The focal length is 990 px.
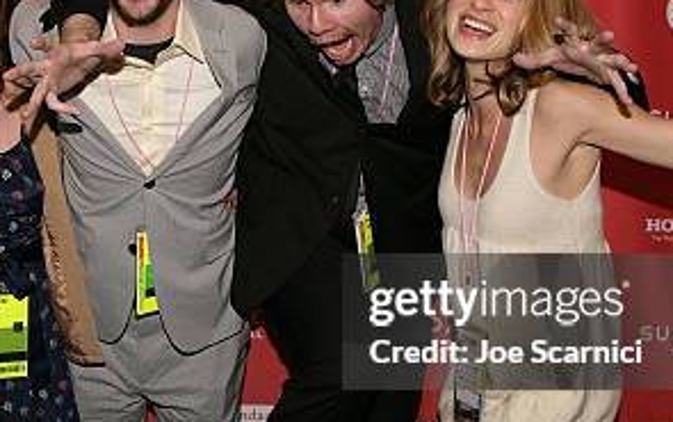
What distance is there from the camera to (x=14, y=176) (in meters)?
2.32

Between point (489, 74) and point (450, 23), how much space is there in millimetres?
150

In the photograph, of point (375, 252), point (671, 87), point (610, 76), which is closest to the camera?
point (610, 76)

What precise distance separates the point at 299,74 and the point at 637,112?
0.80 meters

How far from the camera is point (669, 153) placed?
226cm

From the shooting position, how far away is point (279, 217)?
8.39 feet

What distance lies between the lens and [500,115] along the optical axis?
241 cm

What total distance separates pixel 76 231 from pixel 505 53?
1.12 metres

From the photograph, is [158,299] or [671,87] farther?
[671,87]

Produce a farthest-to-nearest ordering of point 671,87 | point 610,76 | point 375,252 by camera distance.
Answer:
point 671,87
point 375,252
point 610,76

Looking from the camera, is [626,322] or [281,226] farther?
[626,322]

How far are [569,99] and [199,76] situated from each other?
2.87 ft

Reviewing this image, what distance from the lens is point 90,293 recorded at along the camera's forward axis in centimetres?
246

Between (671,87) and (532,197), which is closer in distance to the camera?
(532,197)

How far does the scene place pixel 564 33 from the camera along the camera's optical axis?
2266 millimetres

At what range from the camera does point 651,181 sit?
348 cm

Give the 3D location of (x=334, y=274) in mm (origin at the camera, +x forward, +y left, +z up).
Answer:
(2610, 9, -166)

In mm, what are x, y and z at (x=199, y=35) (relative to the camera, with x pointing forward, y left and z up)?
(2433, 340, 437)

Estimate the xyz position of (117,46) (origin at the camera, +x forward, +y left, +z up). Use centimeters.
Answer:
(219, 49, 37)

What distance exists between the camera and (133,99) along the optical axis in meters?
2.41

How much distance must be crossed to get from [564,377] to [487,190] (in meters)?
0.47

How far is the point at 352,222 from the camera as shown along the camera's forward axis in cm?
259

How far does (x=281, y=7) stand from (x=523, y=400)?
114 centimetres
